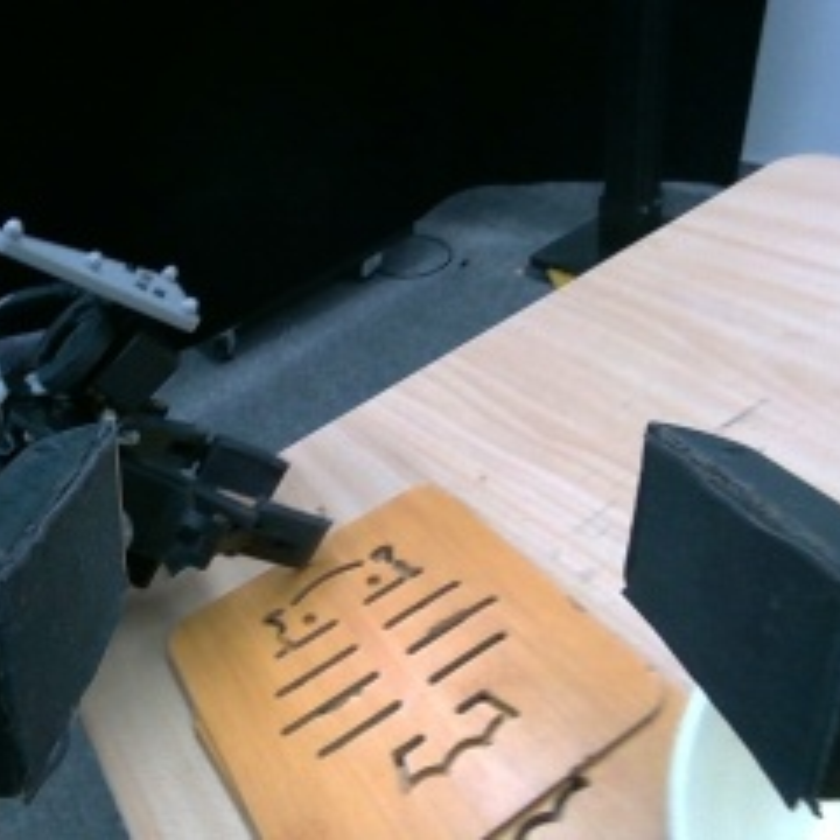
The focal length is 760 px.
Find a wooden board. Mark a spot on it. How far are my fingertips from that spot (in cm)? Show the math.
Where the fingertips would meet: at (369, 464), depth ≈ 11.2 cm
Wooden board: at (418, 694), depth ≈ 27.2 cm
Forward = object depth - fingertip depth = 27.2 - 11.2 = 16.0 cm
Right of the fingertips ≈ 3.0 cm
Down from the fingertips ≈ 9.2 cm
Total distance = √(forward² + right² + down²) = √(16.0² + 3.0² + 9.2²) = 18.7 cm
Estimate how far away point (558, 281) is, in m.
1.64
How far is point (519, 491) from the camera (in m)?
0.35
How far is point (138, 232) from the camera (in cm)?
137.4
